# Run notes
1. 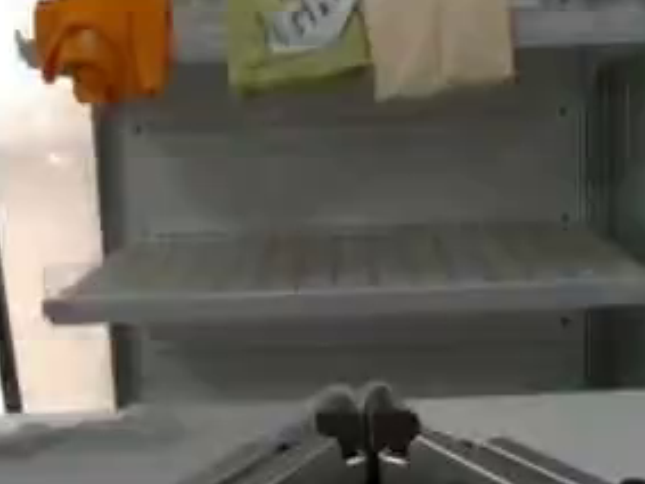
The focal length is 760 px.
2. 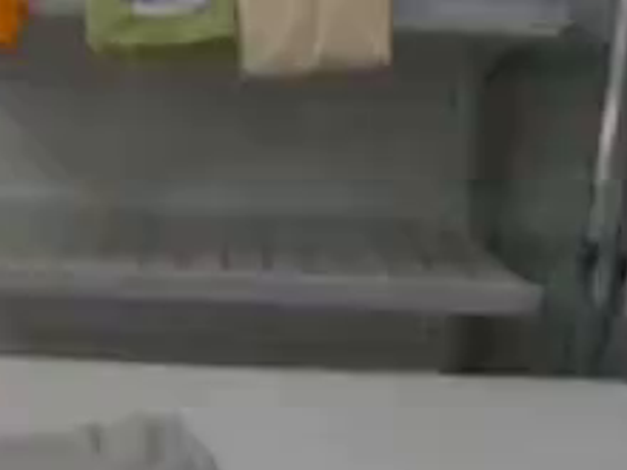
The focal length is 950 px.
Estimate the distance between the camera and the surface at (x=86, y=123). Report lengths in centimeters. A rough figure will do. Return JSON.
{"answer_cm": 156}

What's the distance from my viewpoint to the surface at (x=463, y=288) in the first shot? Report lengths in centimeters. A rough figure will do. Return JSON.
{"answer_cm": 105}

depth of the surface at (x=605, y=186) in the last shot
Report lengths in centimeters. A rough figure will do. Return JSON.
{"answer_cm": 115}

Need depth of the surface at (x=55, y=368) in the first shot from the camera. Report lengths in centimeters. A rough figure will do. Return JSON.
{"answer_cm": 172}

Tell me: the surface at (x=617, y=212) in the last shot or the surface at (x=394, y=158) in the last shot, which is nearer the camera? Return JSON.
{"answer": "surface at (x=617, y=212) in the last shot"}

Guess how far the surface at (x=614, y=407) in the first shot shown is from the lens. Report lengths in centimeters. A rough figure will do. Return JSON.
{"answer_cm": 52}

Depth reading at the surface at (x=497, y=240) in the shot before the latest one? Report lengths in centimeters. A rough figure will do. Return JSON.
{"answer_cm": 128}

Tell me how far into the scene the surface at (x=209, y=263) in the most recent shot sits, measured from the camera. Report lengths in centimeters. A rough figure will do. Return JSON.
{"answer_cm": 129}

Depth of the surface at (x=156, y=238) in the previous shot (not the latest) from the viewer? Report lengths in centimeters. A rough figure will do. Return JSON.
{"answer_cm": 144}

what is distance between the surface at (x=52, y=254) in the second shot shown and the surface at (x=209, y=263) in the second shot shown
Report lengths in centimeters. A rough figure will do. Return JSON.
{"answer_cm": 22}

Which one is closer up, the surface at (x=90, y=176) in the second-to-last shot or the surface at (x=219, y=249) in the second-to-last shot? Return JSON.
{"answer": "surface at (x=219, y=249) in the second-to-last shot"}

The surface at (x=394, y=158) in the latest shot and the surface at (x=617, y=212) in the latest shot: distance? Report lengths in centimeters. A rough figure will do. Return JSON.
{"answer_cm": 51}

